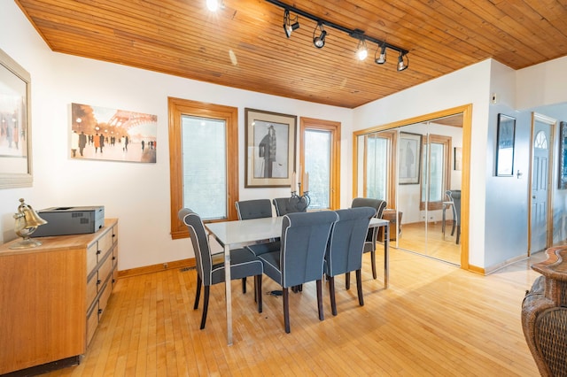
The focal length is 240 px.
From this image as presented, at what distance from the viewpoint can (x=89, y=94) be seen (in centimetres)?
285

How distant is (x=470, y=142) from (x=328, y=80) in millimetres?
2069

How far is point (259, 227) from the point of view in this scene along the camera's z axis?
2404 millimetres

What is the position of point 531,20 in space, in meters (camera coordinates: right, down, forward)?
(2.31, -1.57, 2.28)

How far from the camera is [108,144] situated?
292 centimetres

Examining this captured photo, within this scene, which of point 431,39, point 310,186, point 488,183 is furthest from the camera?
point 310,186

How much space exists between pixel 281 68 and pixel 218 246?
2.70 metres

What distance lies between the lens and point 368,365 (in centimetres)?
164

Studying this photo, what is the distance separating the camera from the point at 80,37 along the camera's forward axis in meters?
2.43

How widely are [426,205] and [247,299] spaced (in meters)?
2.97

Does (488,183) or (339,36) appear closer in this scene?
(339,36)

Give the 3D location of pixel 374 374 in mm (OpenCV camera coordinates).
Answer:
(581, 1194, 1561)

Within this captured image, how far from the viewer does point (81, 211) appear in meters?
1.94

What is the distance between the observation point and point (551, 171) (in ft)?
13.1

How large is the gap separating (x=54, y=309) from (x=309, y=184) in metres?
3.74

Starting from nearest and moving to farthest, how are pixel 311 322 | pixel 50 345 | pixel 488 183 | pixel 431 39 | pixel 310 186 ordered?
pixel 50 345 < pixel 311 322 < pixel 431 39 < pixel 488 183 < pixel 310 186

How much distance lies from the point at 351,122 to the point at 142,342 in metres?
4.74

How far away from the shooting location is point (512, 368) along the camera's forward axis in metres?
1.59

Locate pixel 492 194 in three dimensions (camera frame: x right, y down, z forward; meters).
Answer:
(2.66, 0.07, 3.11)

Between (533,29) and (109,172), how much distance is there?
4.83m

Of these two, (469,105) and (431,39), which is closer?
(431,39)

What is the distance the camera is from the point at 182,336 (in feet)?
6.39

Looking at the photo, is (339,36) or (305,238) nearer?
(305,238)
